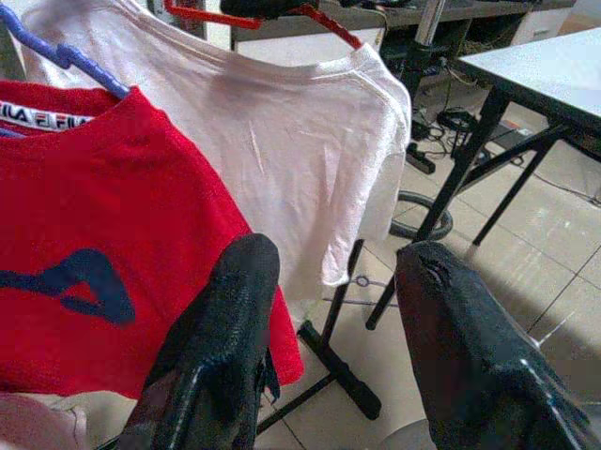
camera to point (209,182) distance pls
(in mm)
~223 mm.

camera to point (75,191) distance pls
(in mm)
~239 mm.

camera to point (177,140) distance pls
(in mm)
~216 mm.

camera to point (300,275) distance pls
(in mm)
~445 mm.

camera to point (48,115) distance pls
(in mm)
~218 mm.

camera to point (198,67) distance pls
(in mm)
~315 mm.

